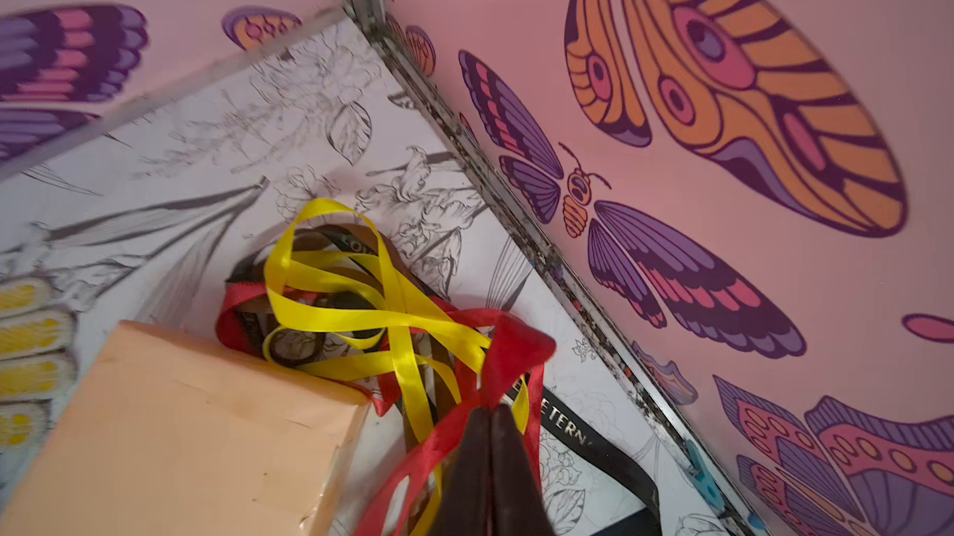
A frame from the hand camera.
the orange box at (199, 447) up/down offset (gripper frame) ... down: 5 inches
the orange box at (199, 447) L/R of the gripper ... left
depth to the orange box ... 9 inches
